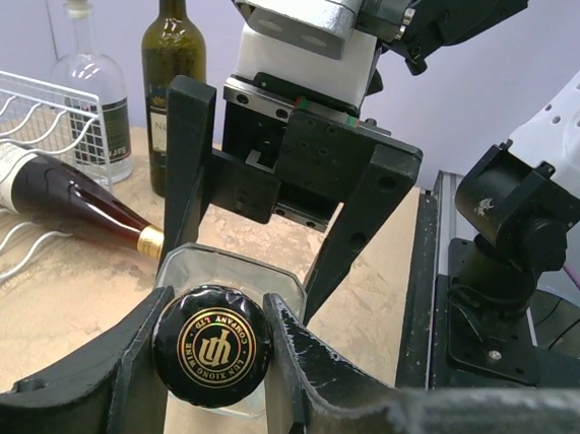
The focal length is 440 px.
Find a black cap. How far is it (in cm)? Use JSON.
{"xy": [212, 331], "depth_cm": 10.4}
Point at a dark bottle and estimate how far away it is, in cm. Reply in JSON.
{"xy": [46, 191], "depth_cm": 46.2}
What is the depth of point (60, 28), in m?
0.827
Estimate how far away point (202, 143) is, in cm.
20.5
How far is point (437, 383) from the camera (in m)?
0.357
